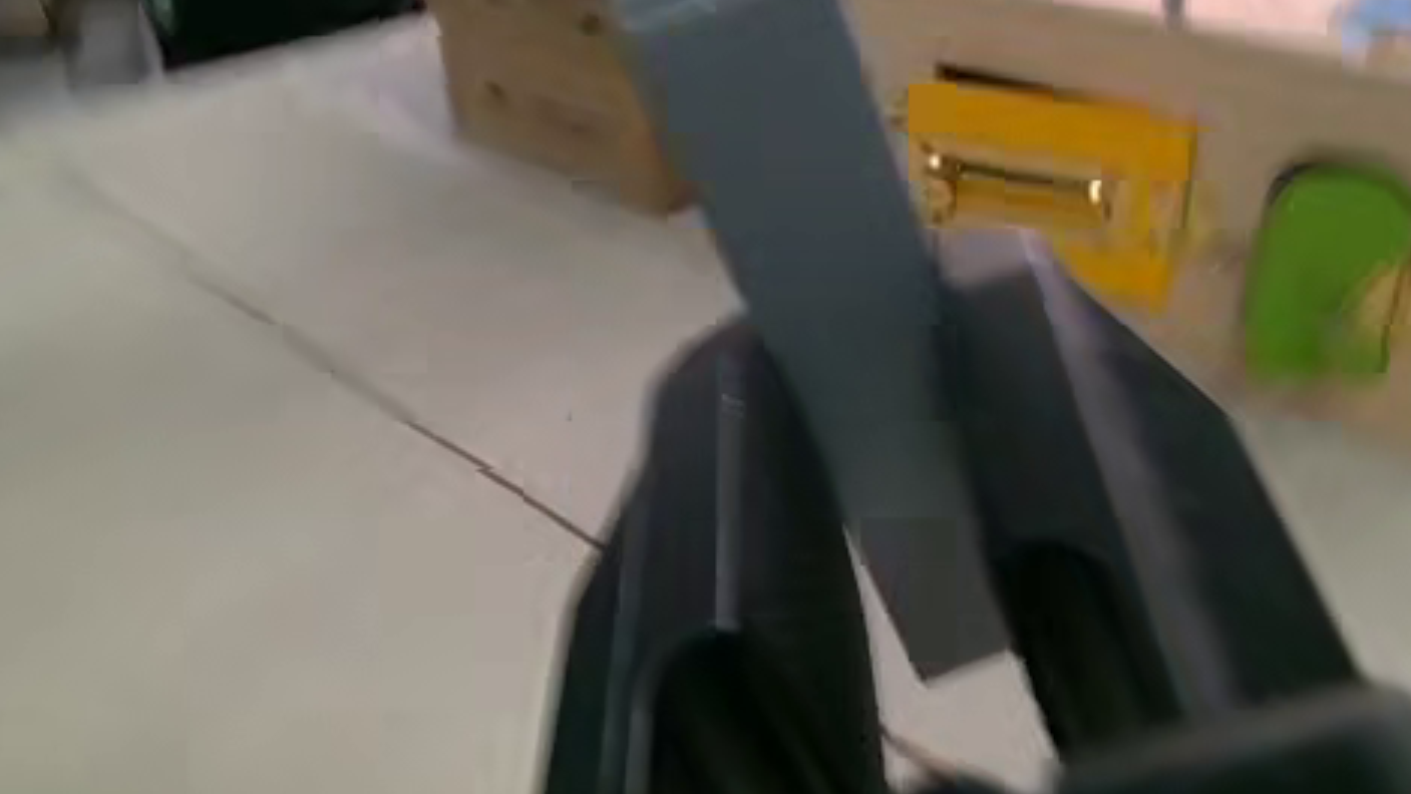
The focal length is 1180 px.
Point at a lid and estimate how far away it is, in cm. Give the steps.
Position in the image: (768, 145)
Edge pixels: (730, 267), (912, 205)
Apparent size = √((912 - 730)² + (267 - 205)²) = 192 px
Physical size ≈ 1.4 cm
Distance from the camera = focal length × physical size / apparent size = 1180 × 1.4 / 192 = 8.6 cm
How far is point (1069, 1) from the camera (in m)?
0.429
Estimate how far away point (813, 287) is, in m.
0.084
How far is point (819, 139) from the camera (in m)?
0.081
